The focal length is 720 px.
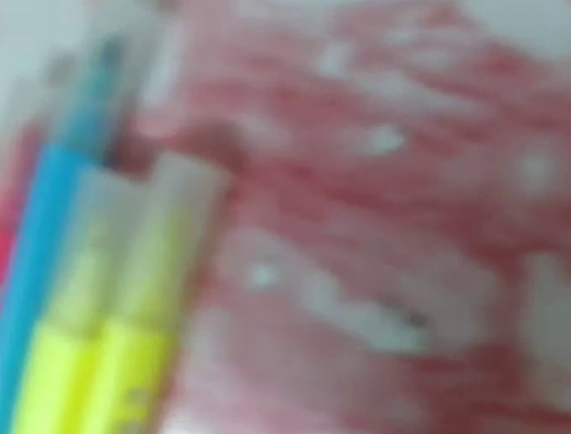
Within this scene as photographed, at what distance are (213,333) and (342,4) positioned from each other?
7.3 cm

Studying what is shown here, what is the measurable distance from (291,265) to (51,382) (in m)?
0.060

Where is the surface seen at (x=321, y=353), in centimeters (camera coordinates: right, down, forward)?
(0.7, 2.7, 14.0)

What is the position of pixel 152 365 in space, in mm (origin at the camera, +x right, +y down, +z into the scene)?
(-28, 31, 145)

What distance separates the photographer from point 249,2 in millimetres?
147

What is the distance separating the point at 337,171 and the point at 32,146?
78 millimetres

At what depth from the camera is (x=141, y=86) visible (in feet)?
0.510

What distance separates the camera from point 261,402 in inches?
5.69

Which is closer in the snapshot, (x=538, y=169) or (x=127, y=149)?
(x=538, y=169)

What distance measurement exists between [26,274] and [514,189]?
0.350 feet

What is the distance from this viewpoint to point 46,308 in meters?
0.150

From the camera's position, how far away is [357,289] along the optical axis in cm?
13.7

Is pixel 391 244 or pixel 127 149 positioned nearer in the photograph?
pixel 391 244

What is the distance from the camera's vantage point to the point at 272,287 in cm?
14.4

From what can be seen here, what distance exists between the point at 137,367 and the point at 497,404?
7.3 cm

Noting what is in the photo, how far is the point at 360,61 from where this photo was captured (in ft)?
0.452

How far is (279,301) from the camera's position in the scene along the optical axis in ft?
0.470

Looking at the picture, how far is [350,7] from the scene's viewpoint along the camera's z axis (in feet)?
0.454

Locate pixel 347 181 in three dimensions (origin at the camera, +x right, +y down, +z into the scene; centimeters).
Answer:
(1.2, -0.7, 13.8)

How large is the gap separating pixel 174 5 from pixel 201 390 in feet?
0.279

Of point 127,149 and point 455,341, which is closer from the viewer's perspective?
point 455,341
